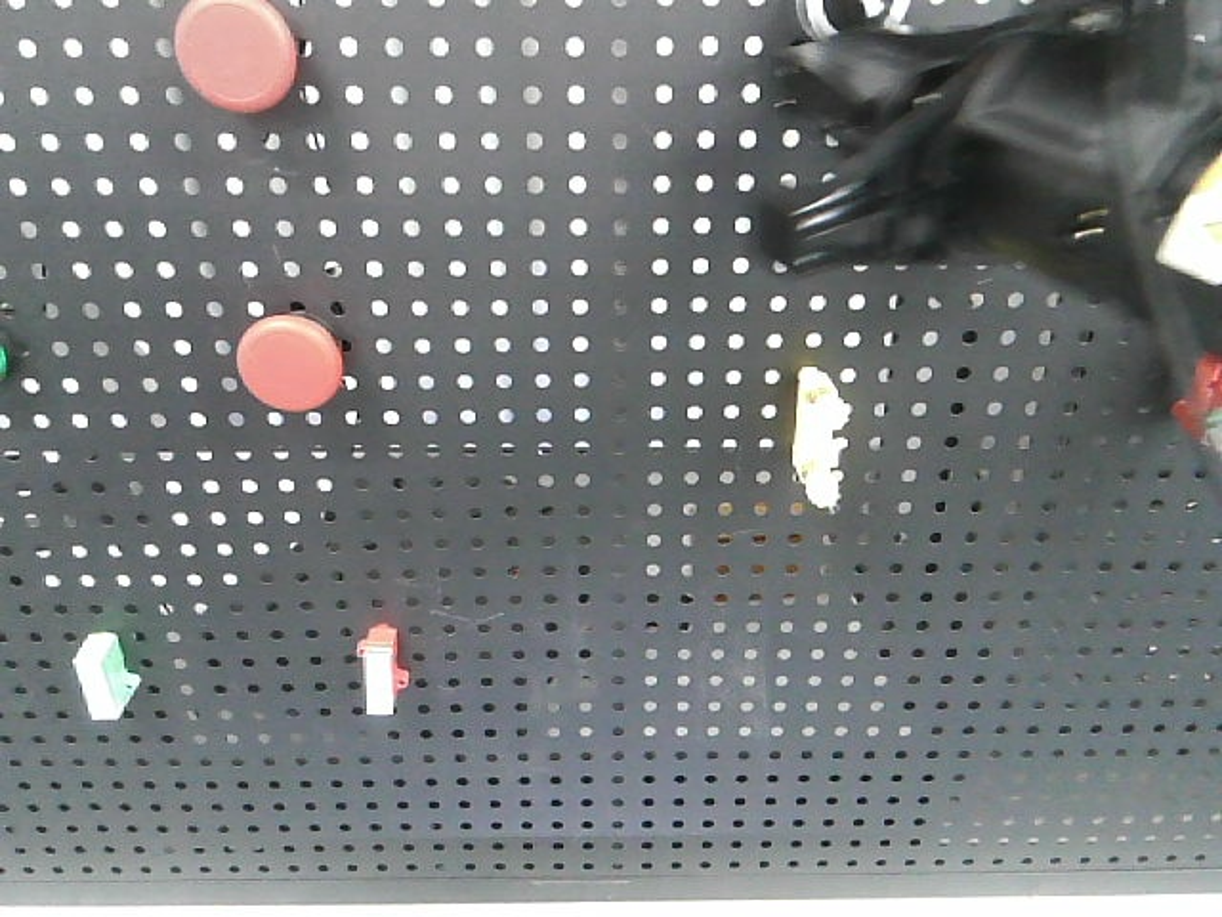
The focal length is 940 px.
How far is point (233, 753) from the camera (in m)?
0.47
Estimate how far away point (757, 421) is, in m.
0.40
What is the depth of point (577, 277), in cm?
36.8
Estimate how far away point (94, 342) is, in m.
0.37
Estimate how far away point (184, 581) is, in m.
0.43
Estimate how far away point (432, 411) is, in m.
0.39
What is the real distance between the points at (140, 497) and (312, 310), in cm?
12.1
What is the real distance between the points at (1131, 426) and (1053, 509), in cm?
4.7
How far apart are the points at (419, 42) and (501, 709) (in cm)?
30.1
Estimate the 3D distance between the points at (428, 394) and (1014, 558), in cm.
27.3
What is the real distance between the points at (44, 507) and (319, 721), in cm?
15.9
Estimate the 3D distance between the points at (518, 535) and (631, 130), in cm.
17.8
